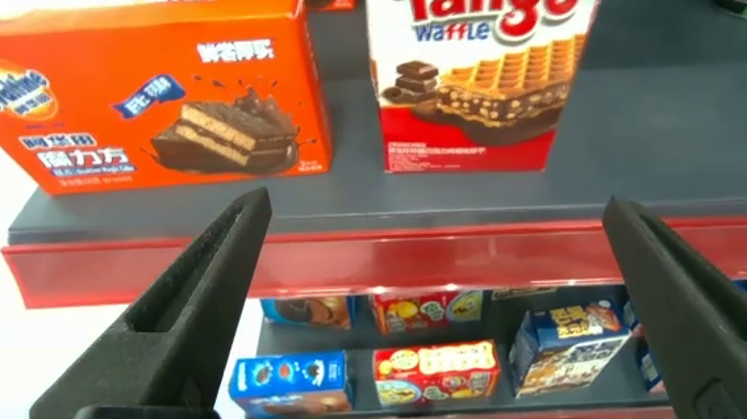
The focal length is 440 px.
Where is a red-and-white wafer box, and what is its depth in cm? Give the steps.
Pixel: (475, 68)
Edges: (374, 80), (572, 80)
Size in the image = 572 - 374 = 198 px
Real size ~ 9.3 cm
Distance = focal length * real size / size in the image = 440 * 9.3 / 198 = 20.7 cm
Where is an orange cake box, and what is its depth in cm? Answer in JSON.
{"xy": [154, 87], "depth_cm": 19.8}
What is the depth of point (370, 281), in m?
0.237
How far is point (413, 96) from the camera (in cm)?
20.9
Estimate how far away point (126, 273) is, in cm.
23.7
